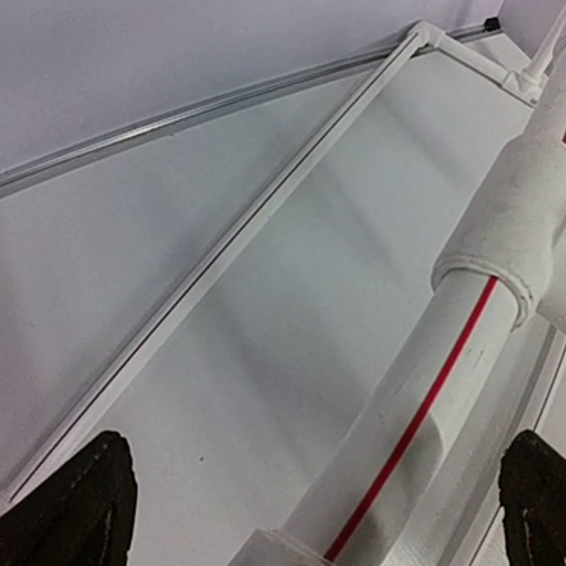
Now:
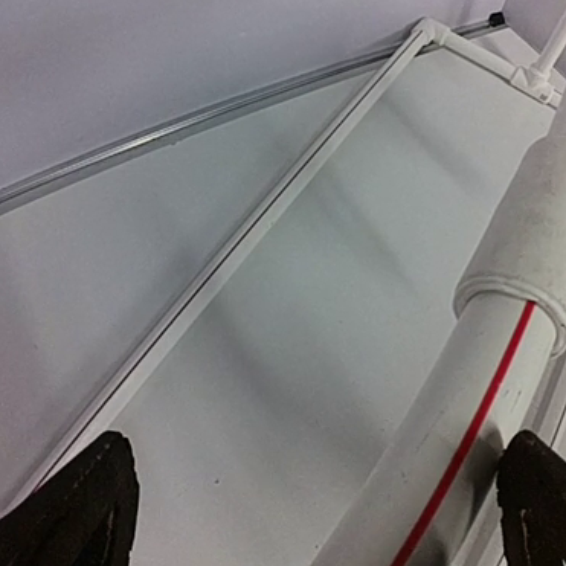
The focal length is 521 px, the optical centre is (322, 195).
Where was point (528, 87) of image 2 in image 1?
[519, 91]
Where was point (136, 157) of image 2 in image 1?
[137, 147]
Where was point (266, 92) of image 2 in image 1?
[265, 87]
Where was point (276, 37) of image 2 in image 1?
[277, 34]
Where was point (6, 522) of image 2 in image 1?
on the gripper
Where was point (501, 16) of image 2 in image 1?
[496, 21]
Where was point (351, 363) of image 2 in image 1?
[339, 351]
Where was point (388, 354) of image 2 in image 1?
[375, 343]
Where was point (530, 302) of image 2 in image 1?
[492, 277]
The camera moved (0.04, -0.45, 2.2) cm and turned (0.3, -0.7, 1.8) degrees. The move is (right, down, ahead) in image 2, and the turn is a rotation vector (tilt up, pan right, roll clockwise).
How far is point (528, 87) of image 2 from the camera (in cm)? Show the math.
Same point in image 1: (519, 91)
Lens distortion: too large to triangulate
Depth: about 76.5 cm
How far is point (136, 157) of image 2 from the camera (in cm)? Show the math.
Same point in image 1: (137, 147)
Lens distortion: too large to triangulate
Depth: about 61.1 cm
